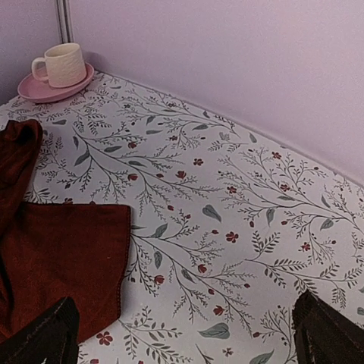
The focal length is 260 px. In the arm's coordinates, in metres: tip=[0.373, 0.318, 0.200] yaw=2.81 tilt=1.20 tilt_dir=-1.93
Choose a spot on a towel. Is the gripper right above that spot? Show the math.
Towel: pixel (30, 250)
Going straight down, the gripper lands at: (176, 353)
Error right in the image ≈ -0.190 m
Error up in the image ≈ 0.108 m
Image right, in the arm's axes = (cos(yaw), sin(yaw)) = (cos(2.81), sin(2.81)) = (-0.946, 0.326)
Image up, in the arm's axes = (-sin(yaw), cos(yaw)) = (-0.326, -0.946)
Move = error right × image right + error up × image up = -0.190 × (-0.946, 0.326) + 0.108 × (-0.326, -0.946) = (0.145, -0.164) m
Goal = tip + move = (0.373, 0.318) + (0.145, -0.164) = (0.518, 0.154) m
Distance to move = √(0.145² + (-0.164)²) = 0.219 m
Lined up (within 0.02 m)? 0.219 ≥ 0.02, so no
